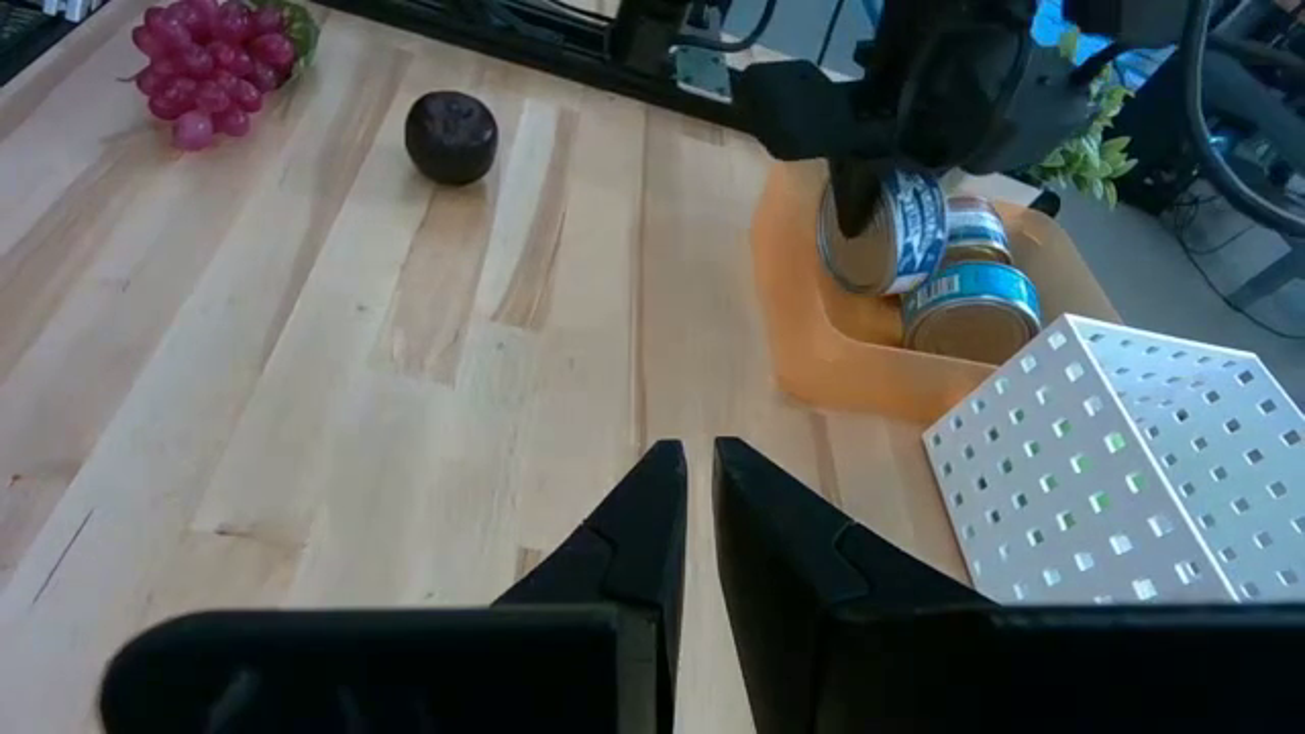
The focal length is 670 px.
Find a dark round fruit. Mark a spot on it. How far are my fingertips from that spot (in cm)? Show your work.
Where the fingertips would meet: pixel (714, 474), depth ≈ 10.9 cm
Dark round fruit: pixel (451, 129), depth ≈ 39.8 cm
Forward = object depth - fingertip depth = 39.8 - 10.9 = 28.9 cm
Right of the fingertips ≈ -13.0 cm
Down from the fingertips ≈ -15.8 cm
Straight-line distance = √(forward² + right² + down²) = √(28.9² + (-13.0)² + (-15.8)²) = 35.4 cm
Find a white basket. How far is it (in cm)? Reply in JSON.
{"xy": [1116, 457], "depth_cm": 29.6}
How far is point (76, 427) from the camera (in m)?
0.271
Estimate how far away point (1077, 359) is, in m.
0.322
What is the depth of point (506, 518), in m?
0.306
